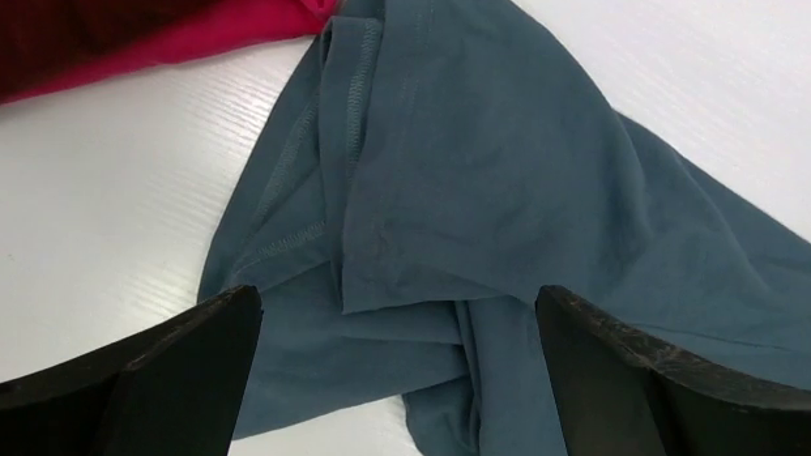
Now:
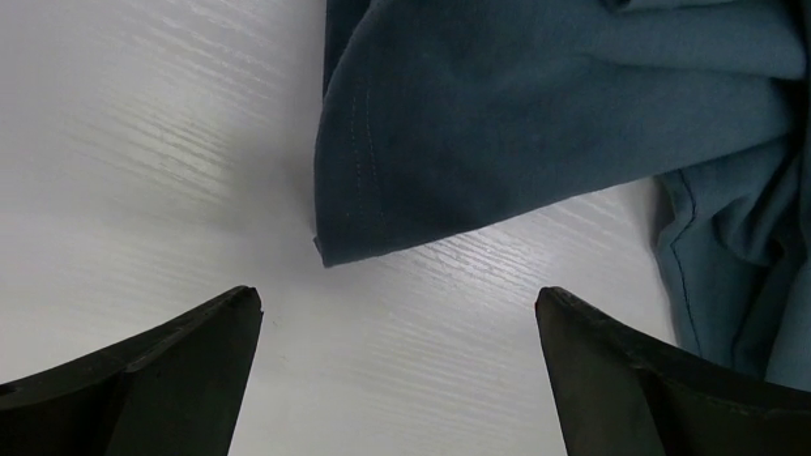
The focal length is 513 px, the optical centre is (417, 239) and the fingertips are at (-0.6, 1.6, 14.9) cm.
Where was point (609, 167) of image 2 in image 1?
[357, 392]
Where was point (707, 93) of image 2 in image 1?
[411, 352]
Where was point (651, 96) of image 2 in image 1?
[378, 354]
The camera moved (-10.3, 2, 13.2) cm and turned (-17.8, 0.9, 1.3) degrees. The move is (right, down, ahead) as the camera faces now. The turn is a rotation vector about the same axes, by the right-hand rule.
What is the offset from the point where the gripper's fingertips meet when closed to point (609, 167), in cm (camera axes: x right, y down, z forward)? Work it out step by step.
Same point in image 1: (357, 392)
Lens distortion: small
Without the rotation = (357, 392) rotated by (17.8, -0.9, -1.3) degrees = (353, 230)
Parallax in x = 353 − 609 = -256 px
Pixels from centre = 353 − 417 = -64 px
Depth = (focal length × move right − pixels from centre × move ahead) / parallax = (513 × (-10.3) − (-64) × 13.2) / (-256) = (-5283.9 − (-844.8)) / (-256) = -4439.1 / (-256) = 17.3 cm
Right of the camera = (x − centre x) × depth / focal length = (609 − 417) × 17.3 / 513 = 6.5 cm
Down from the camera = (y − centre y) × depth / focal length = (167 − 239) × 17.3 / 513 = -2.4 cm
From the fingertips = (right, down, depth) − fingertips = (6.5, -2.4, 17.3) − (-0.6, 1.6, 14.9) = (7.1, -4.0, 2.4) cm
Between the fingers? no
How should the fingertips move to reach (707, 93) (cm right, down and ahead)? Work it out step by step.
Same point in image 1: (411, 352)
Lens distortion: small
Without the rotation = (411, 352) rotated by (17.8, -0.9, -1.3) degrees = (404, 191)
Parallax in x = 404 − 707 = -303 px
Pixels from centre = 404 − 417 = -13 px
Depth = (focal length × move right − pixels from centre × move ahead) / parallax = (513 × (-10.3) − (-13) × 13.2) / (-303) = (-5283.9 − (-171.6)) / (-303) = -5112.3 / (-303) = 16.9 cm
Right of the camera ≈ 9.7 cm
Down from the camera ≈ -4.9 cm
From the fingertips = (right, down, depth) − fingertips = (9.7, -4.9, 16.9) − (-0.6, 1.6, 14.9) = (10.3, -6.5, 2.0) cm
Between the fingers? no
